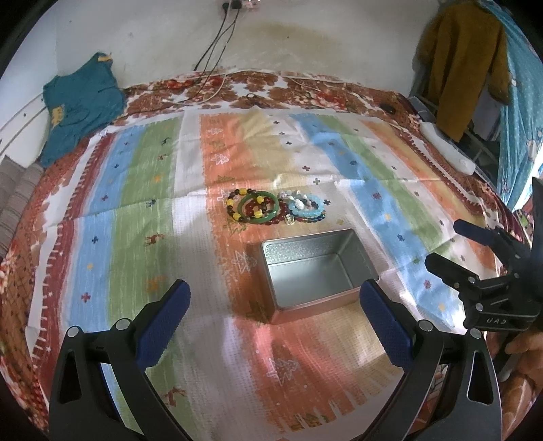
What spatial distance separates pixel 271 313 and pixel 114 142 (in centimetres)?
63.2

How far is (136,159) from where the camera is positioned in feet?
1.357

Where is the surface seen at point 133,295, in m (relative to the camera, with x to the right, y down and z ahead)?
(-0.201, 0.102, 0.234)

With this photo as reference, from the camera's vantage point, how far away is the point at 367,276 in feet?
0.850

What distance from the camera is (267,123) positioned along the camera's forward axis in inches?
22.92

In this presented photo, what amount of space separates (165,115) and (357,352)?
0.806 m

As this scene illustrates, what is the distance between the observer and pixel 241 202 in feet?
1.243

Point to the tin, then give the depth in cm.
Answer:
[315, 271], 31.1 cm

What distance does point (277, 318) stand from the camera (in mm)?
229

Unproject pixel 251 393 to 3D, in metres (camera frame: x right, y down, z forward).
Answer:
(-0.028, 0.197, 0.181)

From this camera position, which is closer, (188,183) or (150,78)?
(188,183)

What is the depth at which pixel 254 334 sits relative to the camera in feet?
0.762

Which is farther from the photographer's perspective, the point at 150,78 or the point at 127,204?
the point at 150,78

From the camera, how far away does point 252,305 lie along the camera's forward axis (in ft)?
0.854

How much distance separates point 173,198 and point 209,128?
28.5 cm

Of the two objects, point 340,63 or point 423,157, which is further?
point 340,63

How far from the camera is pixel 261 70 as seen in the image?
2.663 feet

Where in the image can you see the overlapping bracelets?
[275,207]

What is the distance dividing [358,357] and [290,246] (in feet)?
0.602
